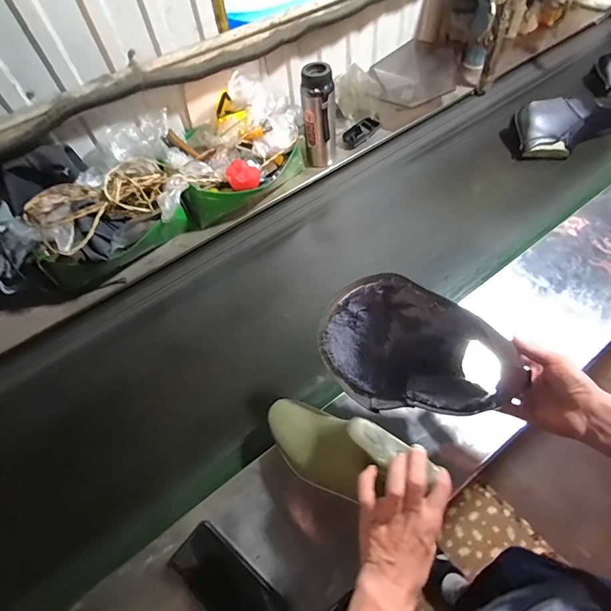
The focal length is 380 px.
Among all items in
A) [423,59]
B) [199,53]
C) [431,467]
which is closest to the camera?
[431,467]

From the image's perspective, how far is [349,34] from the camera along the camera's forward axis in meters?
1.020

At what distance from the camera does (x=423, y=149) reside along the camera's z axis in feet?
3.565

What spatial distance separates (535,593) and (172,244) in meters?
0.870

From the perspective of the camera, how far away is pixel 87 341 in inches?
28.10

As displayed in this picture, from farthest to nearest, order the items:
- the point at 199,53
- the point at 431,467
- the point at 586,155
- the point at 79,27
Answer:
1. the point at 586,155
2. the point at 199,53
3. the point at 79,27
4. the point at 431,467

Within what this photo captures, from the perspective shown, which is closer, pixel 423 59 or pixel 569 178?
pixel 569 178

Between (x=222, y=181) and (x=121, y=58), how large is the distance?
0.952 ft

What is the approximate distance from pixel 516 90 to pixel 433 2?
0.348 meters

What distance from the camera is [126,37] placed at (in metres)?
0.722

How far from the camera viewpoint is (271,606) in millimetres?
539

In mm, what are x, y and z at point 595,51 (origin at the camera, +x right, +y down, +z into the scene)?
(852, -748, 1121)

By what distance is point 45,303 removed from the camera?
810 mm

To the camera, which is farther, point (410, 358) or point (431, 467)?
point (410, 358)

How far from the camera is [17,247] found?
73.5 centimetres

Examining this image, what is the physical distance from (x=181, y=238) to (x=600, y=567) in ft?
4.865

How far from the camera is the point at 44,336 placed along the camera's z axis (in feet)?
2.189

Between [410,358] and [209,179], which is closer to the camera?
[410,358]

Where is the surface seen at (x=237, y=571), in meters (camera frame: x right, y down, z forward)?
(-0.096, 0.379, 0.542)

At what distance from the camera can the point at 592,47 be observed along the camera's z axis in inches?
44.36

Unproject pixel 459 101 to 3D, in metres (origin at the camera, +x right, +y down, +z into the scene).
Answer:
(0.459, -0.610, 1.138)

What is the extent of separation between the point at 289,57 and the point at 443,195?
54.6cm

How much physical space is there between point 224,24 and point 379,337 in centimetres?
73.7
